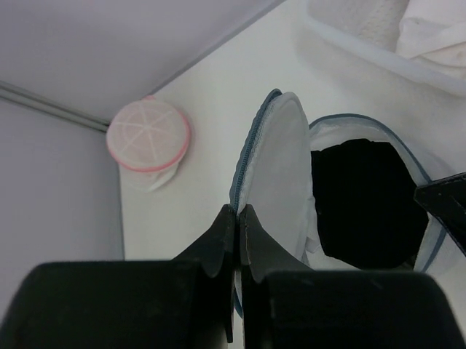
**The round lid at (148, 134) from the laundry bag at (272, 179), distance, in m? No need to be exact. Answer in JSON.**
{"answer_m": 0.42}

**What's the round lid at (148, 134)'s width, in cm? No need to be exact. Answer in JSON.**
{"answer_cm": 16}

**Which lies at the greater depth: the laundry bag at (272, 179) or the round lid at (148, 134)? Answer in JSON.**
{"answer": "round lid"}

